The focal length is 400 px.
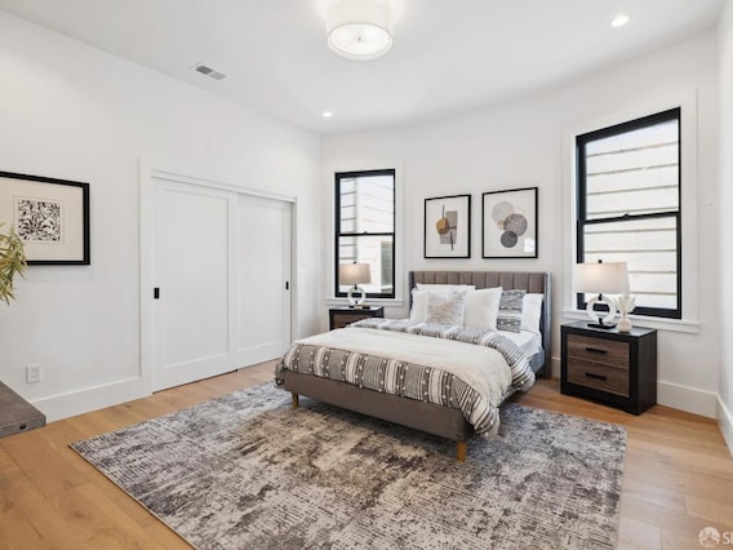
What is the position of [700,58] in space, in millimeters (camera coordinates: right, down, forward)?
(2611, -1691, 3056)

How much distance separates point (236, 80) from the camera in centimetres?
389

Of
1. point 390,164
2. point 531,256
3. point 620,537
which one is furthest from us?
point 390,164

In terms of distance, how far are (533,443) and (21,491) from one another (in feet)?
9.74

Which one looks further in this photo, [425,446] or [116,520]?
[425,446]

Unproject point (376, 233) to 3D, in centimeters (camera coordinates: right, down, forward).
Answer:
(13, -56, 530)

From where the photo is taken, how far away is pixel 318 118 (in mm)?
4850

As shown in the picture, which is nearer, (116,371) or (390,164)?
(116,371)

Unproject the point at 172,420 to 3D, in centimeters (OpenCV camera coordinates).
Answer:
(-149, 111, 307)

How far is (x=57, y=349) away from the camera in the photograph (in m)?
3.14

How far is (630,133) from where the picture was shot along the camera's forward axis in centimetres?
358

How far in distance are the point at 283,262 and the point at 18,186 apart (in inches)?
106

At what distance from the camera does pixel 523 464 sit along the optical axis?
2.34 m

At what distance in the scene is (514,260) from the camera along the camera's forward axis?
4.35 metres

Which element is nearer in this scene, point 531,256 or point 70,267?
point 70,267

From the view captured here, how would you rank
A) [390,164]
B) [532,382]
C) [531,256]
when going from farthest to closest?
[390,164] > [531,256] > [532,382]

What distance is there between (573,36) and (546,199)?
1516 millimetres

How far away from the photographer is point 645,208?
3.49 m

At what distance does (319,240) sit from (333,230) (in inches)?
9.7

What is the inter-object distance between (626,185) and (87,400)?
16.5 feet

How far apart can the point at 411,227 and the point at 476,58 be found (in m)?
2.12

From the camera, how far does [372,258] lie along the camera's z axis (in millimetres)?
5323

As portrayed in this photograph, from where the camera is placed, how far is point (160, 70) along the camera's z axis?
12.1ft
